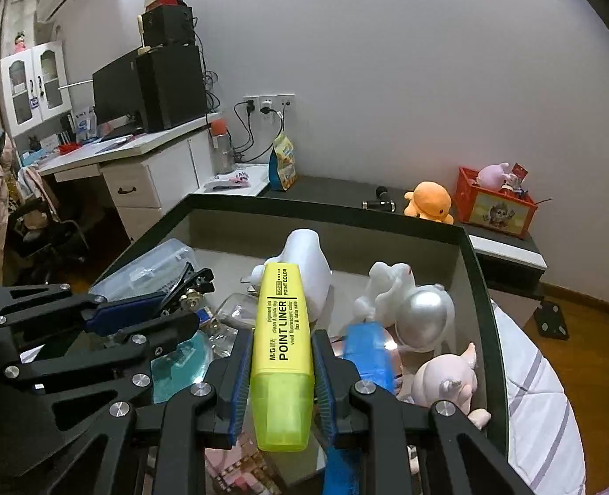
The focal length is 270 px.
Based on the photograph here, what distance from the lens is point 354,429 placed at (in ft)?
0.20

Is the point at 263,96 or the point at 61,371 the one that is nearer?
the point at 61,371

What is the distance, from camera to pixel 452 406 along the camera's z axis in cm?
6.3

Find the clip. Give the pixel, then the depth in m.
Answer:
(191, 285), 0.155 m

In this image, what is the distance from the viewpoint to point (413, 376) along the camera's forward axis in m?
0.16

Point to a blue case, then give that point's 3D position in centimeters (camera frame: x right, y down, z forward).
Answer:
[367,356], at (2.9, 4.8, 11.3)

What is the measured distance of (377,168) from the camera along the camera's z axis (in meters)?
1.14

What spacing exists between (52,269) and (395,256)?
6.506ft

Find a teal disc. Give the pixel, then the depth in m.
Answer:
[180,365], 0.137 m

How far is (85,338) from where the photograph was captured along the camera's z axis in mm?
146

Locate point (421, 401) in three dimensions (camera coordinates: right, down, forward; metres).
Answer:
(0.064, 0.080, 0.118)

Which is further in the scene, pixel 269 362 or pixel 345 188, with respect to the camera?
pixel 345 188

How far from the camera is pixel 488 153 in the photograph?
0.92 m

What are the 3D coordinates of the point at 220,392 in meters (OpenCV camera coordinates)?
(-0.025, 0.043, 0.070)

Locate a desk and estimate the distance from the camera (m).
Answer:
(131, 162), 0.810 m

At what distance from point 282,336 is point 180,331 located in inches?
2.46

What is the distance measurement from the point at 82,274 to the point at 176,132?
1159 millimetres

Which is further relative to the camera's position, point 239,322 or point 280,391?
point 239,322

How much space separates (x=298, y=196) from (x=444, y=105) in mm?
732

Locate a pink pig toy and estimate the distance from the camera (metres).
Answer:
(449,382), 0.110 metres

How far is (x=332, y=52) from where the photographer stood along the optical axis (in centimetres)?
89.6

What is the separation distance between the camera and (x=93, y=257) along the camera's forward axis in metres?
1.44

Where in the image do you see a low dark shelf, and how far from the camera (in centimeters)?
(330, 188), 113.7 centimeters
